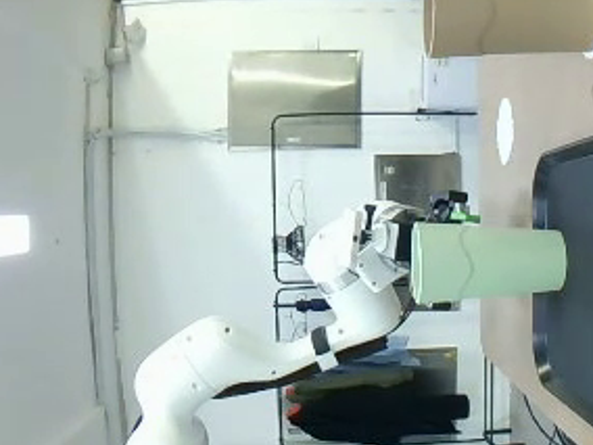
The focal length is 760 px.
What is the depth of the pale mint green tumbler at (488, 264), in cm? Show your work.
Actual size ≈ 6.9 cm
Edges: (488, 228), (488, 295)
Size in pixels = 295 - 228 = 67 px
Depth = focal length × actual size / size in pixels = 760 × 6.9 / 67 = 78.3 cm
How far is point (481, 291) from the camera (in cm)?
78.6
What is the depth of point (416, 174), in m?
4.429
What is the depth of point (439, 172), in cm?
444.1
